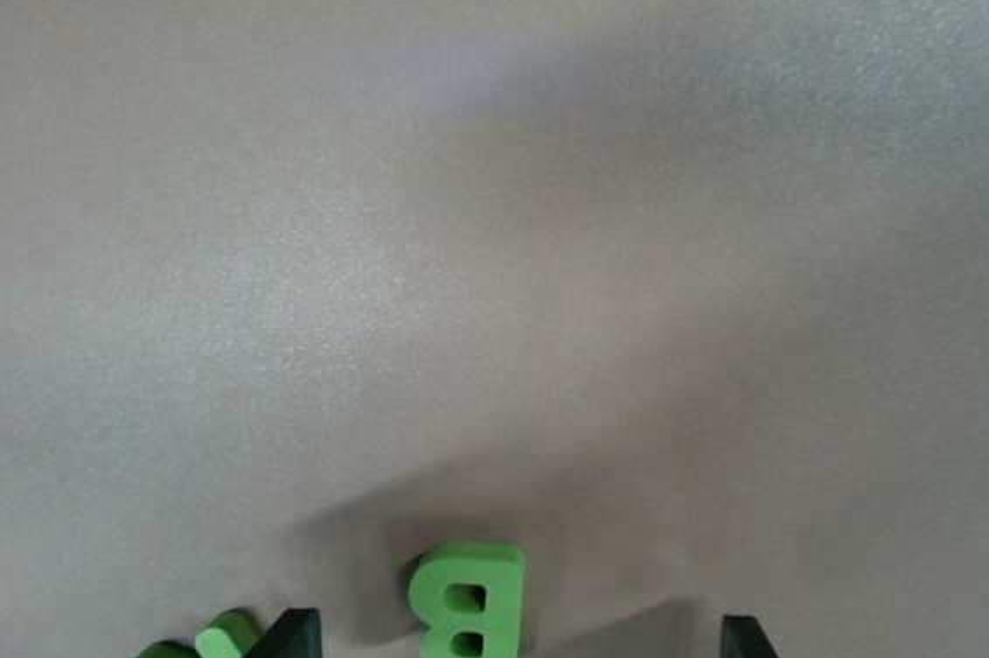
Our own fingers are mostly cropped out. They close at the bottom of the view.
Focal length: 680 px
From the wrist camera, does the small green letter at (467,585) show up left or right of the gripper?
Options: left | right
left
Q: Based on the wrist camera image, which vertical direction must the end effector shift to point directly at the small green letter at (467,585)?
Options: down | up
up
